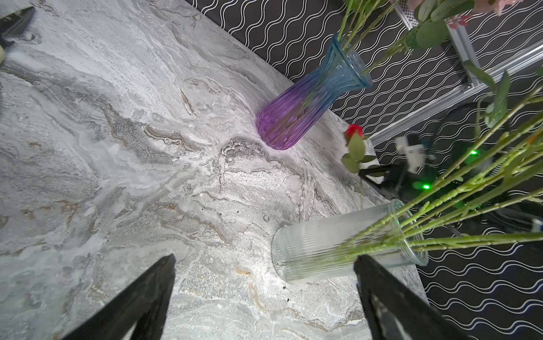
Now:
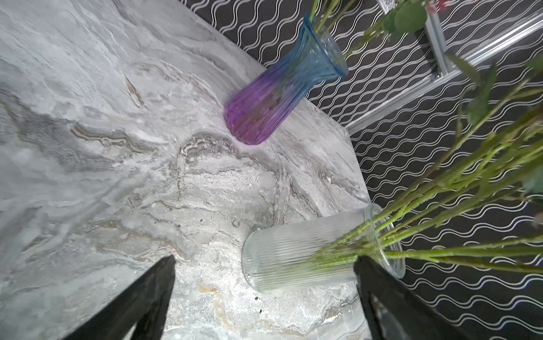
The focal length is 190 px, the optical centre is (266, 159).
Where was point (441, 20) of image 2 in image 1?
[469, 33]
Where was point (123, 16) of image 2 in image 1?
[179, 42]
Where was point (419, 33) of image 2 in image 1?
[446, 45]
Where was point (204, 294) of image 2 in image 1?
[240, 275]
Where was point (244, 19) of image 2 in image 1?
[273, 38]
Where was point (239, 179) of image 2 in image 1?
[268, 180]
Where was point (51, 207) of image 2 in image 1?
[132, 188]
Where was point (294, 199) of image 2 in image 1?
[318, 202]
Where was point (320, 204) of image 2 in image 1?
[343, 209]
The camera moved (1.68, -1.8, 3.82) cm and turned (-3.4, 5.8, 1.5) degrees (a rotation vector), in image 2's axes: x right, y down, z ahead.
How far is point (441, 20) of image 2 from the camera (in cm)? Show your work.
Same point in image 1: (469, 33)
Lens distortion: small, but non-square pixels can throw off triangulation
Depth ≈ 57.0 cm
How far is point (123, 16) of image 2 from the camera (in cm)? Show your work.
Same point in image 1: (179, 42)
Lens distortion: small, but non-square pixels can throw off triangulation
Depth ≈ 32.1 cm
